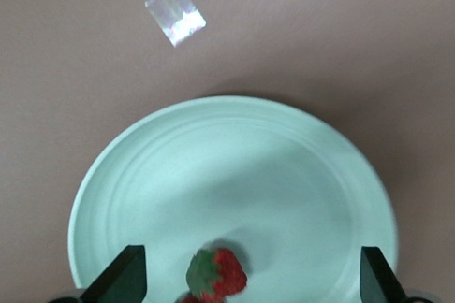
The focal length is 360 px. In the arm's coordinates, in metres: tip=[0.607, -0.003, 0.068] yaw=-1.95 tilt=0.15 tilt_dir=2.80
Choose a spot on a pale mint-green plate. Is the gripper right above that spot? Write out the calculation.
Pale mint-green plate: pixel (248, 173)
Spot straight below the gripper: (260, 187)
Gap right in the image ≈ -0.007 m
Gap up in the image ≈ 0.009 m
Image right, in the arm's axes = (cos(yaw), sin(yaw)) = (cos(-1.95), sin(-1.95)) = (-0.370, -0.929)
Image up, in the arm's axes = (-sin(yaw), cos(yaw)) = (0.929, -0.370)
Move = gap right × image right + gap up × image up = -0.007 × (-0.370, -0.929) + 0.009 × (0.929, -0.370) = (0.011, 0.003) m
New position = tip + move = (0.607, -0.003) + (0.011, 0.003) = (0.618, 0.000) m
Length of the move = √(0.011² + 0.003²) = 0.011 m
Lined up (within 0.02 m)? 0.011 < 0.02, so yes
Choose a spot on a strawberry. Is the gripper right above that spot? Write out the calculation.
Strawberry: pixel (216, 276)
Spot straight below the gripper: (260, 187)
Gap right in the image ≈ -0.028 m
Gap up in the image ≈ -0.050 m
Image right, in the arm's axes = (cos(yaw), sin(yaw)) = (cos(-1.95), sin(-1.95)) = (-0.370, -0.929)
Image up, in the arm's axes = (-sin(yaw), cos(yaw)) = (0.929, -0.370)
Move = gap right × image right + gap up × image up = -0.028 × (-0.370, -0.929) + (-0.050) × (0.929, -0.370) = (-0.036, 0.045) m
New position = tip + move = (0.607, -0.003) + (-0.036, 0.045) = (0.571, 0.042) m
Length of the move = √((-0.036)² + 0.045²) = 0.058 m
Lined up (within 0.02 m)? 0.058 ≥ 0.02, so no
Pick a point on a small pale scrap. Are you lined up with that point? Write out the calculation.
Small pale scrap: pixel (171, 7)
Spot straight below the gripper: (260, 187)
Gap right in the image ≈ -0.050 m
Gap up in the image ≈ 0.112 m
Image right, in the arm's axes = (cos(yaw), sin(yaw)) = (cos(-1.95), sin(-1.95)) = (-0.370, -0.929)
Image up, in the arm's axes = (-sin(yaw), cos(yaw)) = (0.929, -0.370)
Move = gap right × image right + gap up × image up = -0.050 × (-0.370, -0.929) + 0.112 × (0.929, -0.370) = (0.123, 0.005) m
New position = tip + move = (0.607, -0.003) + (0.123, 0.005) = (0.730, 0.002) m
Length of the move = √(0.123² + 0.005²) = 0.123 m
Lined up (within 0.02 m)? 0.123 ≥ 0.02, so no
